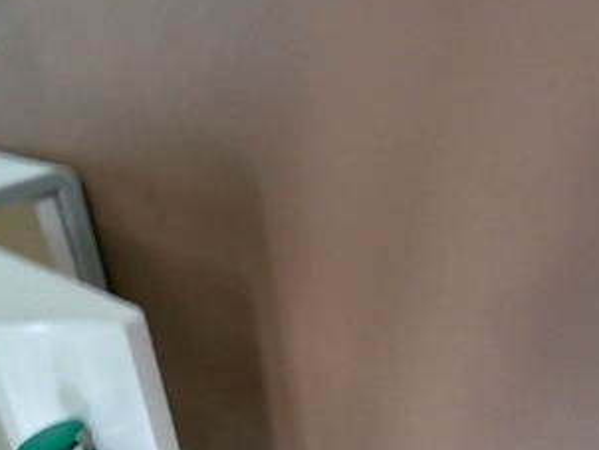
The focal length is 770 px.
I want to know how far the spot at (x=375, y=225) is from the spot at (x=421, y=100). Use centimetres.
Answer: 6.6 centimetres.
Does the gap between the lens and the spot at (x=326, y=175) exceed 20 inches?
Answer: Nope.
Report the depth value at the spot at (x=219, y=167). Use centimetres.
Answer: 42.0 centimetres.
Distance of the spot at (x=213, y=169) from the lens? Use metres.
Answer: 0.424 metres.
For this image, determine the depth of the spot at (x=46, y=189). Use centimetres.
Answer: 52.0 centimetres.
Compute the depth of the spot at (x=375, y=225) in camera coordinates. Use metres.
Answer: 0.346 metres.
